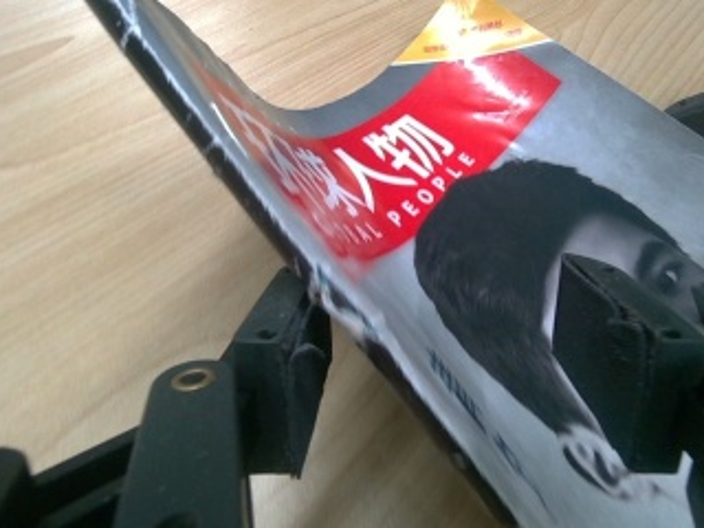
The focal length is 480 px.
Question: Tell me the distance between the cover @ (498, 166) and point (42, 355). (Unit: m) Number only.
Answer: 0.16

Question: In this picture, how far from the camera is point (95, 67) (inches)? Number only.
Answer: 8

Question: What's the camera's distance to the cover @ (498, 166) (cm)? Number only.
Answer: 18

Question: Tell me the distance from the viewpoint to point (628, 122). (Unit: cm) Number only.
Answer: 19

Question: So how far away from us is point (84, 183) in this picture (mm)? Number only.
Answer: 173

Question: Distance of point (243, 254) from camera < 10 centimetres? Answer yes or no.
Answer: no

